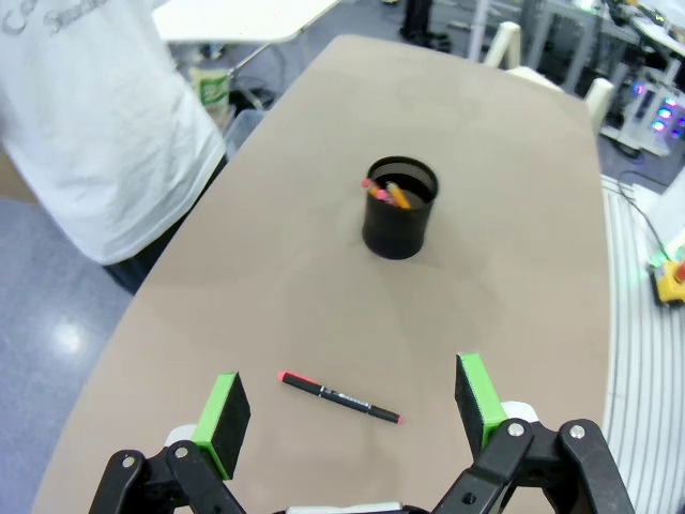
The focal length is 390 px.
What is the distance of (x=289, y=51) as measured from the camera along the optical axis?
2.60 meters

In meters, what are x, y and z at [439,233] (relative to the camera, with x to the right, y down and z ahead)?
(0.128, -0.041, 0.508)

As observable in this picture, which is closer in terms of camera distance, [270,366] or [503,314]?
[270,366]

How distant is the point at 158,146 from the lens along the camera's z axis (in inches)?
22.67

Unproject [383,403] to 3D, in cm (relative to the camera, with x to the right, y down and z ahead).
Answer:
(4.2, 14.7, 39.4)

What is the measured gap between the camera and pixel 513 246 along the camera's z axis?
1.638 feet

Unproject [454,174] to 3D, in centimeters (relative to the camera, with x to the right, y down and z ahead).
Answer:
(16.9, -13.9, 56.9)

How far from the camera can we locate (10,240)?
168.0cm

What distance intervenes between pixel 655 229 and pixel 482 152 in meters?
0.48

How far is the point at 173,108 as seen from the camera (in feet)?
1.93

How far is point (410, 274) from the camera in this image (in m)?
0.48

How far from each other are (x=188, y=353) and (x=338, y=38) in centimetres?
76.1

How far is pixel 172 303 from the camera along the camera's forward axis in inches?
17.80

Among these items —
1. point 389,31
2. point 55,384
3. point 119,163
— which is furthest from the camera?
point 389,31

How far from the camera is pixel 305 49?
104.1cm

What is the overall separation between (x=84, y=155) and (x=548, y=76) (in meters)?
2.60

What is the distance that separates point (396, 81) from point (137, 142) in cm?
49.1

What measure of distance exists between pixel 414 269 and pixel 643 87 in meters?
2.52

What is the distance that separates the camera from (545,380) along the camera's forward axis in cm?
40.2

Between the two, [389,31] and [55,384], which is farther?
[389,31]

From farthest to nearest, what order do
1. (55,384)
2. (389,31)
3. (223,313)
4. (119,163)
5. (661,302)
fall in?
(389,31) > (55,384) > (661,302) > (119,163) > (223,313)

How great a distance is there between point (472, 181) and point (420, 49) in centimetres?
42.7
